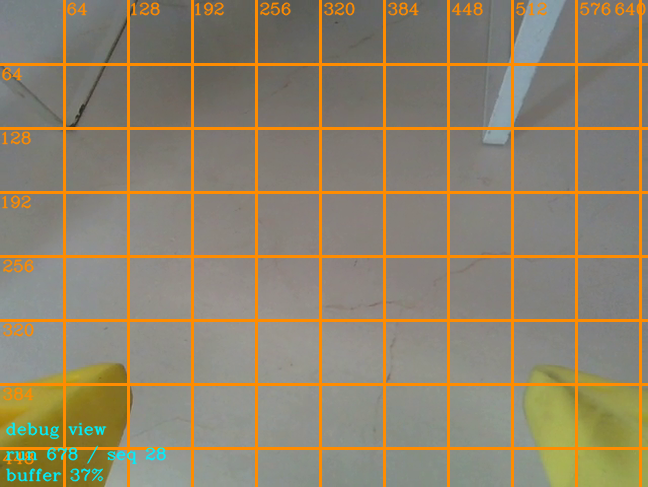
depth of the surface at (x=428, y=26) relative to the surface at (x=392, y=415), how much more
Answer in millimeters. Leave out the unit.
82

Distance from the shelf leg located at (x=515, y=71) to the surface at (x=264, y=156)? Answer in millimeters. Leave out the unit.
140

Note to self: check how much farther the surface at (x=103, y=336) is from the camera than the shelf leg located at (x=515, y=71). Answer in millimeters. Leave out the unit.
45

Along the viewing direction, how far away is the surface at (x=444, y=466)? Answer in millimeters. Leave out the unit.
165

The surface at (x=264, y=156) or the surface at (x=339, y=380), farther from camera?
surface at (x=264, y=156)

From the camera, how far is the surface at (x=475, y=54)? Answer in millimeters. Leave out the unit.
243

